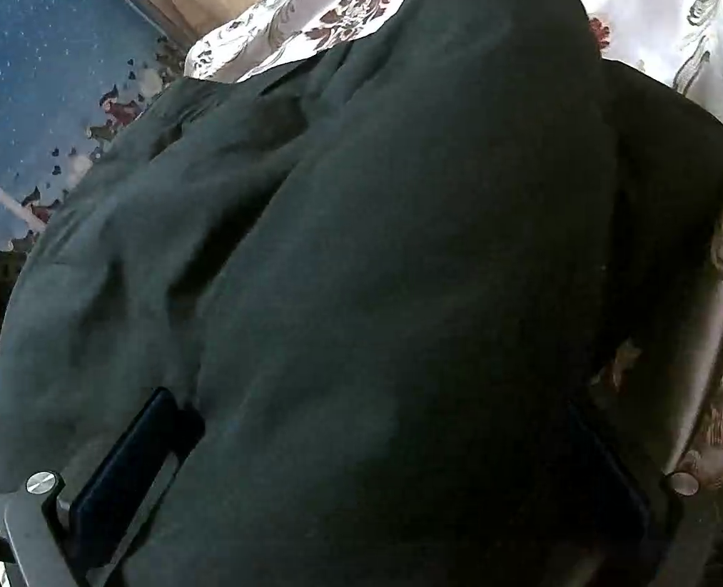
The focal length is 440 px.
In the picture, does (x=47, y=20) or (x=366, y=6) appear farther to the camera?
(x=47, y=20)

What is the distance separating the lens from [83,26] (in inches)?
36.66

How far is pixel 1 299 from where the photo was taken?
360 mm

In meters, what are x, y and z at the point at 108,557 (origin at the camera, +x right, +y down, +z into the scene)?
(-0.048, 0.052, 0.063)

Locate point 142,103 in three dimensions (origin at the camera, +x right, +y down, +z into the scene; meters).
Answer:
(-0.650, -0.552, 1.095)

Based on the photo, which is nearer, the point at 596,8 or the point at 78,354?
the point at 78,354

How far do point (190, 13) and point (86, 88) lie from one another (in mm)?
482

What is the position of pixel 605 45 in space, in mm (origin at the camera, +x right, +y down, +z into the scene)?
(113, -112, 156)

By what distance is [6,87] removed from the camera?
794 millimetres

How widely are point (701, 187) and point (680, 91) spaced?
0.065m

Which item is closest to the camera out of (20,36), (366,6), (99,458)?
(99,458)

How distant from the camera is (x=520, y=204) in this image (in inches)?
2.78

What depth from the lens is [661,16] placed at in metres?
0.137

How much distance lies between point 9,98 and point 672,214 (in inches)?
53.00

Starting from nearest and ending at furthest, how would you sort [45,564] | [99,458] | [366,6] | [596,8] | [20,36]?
[45,564] → [99,458] → [596,8] → [366,6] → [20,36]

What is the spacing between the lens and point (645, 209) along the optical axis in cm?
8.8

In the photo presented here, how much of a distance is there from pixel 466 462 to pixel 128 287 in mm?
112

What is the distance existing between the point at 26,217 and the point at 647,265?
125.6cm

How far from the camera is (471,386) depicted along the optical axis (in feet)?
0.216

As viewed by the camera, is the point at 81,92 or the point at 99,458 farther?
the point at 81,92

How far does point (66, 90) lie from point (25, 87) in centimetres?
12.9

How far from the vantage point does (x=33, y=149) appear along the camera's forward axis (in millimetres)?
881

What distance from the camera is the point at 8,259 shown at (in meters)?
0.382
